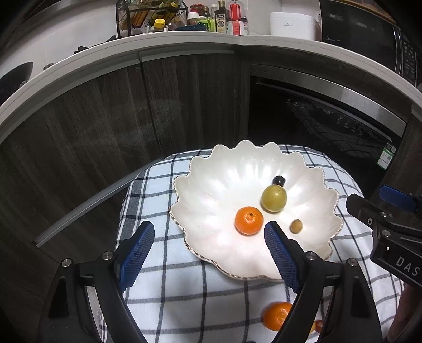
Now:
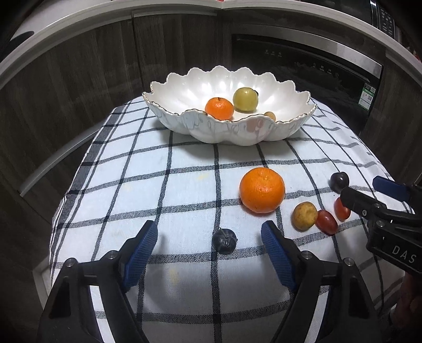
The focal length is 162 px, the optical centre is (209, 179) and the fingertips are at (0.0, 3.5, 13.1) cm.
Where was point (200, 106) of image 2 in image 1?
[226, 200]
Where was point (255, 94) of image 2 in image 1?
[285, 195]
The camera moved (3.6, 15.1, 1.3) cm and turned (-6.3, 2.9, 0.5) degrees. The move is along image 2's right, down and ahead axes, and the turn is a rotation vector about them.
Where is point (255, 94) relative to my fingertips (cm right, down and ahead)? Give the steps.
In image 1: (285, 195)
Lens distortion: too large to triangulate
Estimated depth ≈ 25.7 cm
Right of the camera ≈ 8.5 cm
Down from the camera ≈ -15.4 cm
From the fingertips = (right, down, depth) - fingertips = (8.5, -15.4, 25.7) - (0.0, 3.5, 13.1) = (8.5, -18.9, 12.6) cm
Between the fingers? no
